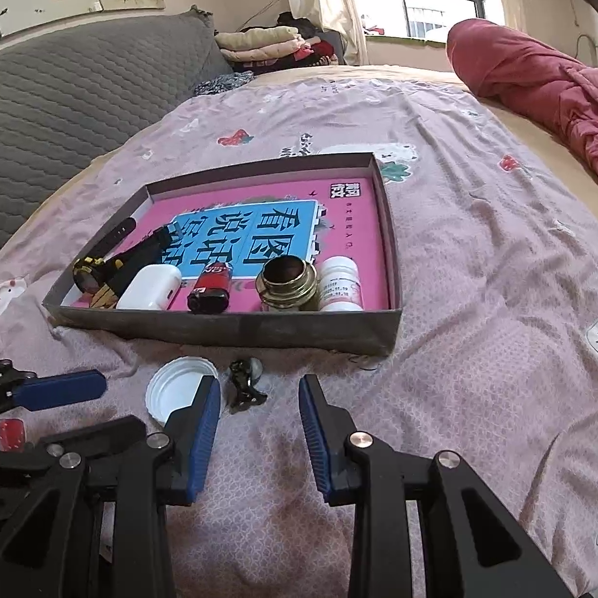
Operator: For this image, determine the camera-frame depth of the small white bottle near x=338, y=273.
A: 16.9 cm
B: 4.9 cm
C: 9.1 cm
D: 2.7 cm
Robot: A
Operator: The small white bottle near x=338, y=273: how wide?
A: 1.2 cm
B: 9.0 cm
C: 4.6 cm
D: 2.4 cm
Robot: D
